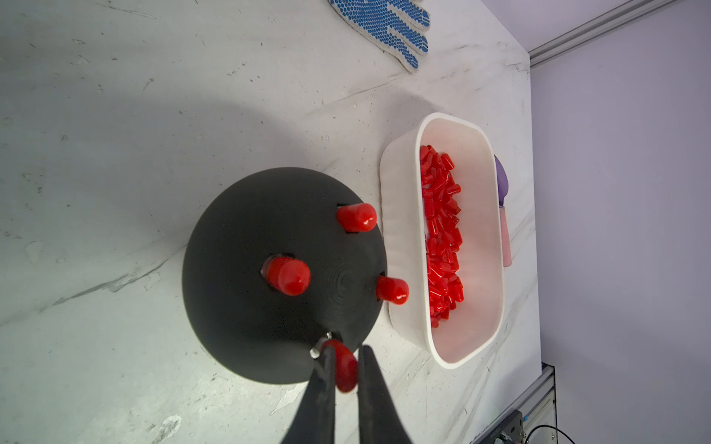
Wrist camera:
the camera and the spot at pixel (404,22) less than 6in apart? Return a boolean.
false

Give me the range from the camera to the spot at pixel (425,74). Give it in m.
0.354

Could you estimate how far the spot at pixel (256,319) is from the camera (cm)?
10.4

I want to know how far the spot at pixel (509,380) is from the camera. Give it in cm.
46.9

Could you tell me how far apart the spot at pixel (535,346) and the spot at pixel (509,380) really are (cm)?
14.2

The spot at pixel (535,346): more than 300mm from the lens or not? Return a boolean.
true

